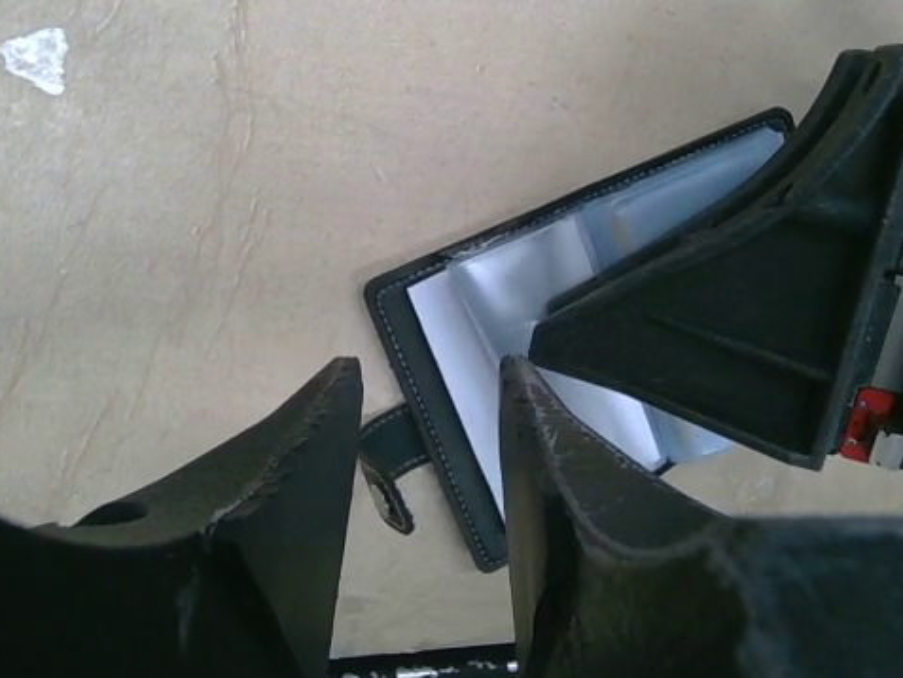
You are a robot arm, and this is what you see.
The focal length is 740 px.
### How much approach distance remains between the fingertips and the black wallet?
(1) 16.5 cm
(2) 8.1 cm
2

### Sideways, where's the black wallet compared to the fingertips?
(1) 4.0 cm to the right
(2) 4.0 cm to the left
1

